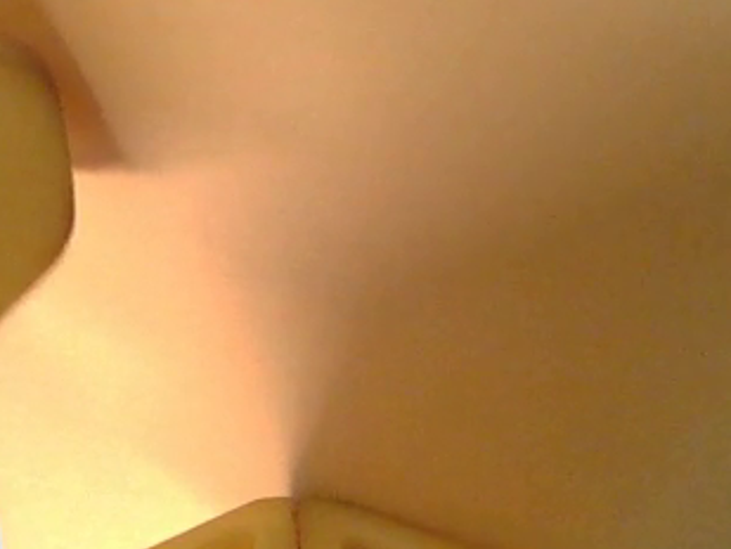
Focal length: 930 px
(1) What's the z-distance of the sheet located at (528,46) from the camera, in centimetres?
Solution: 6.2 centimetres.
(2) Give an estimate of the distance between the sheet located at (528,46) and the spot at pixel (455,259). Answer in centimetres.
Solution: 1.8 centimetres
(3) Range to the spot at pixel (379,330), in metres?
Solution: The spot at pixel (379,330) sits about 0.079 metres away.
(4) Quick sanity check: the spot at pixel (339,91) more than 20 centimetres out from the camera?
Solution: no
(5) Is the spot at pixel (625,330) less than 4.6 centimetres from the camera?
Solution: no
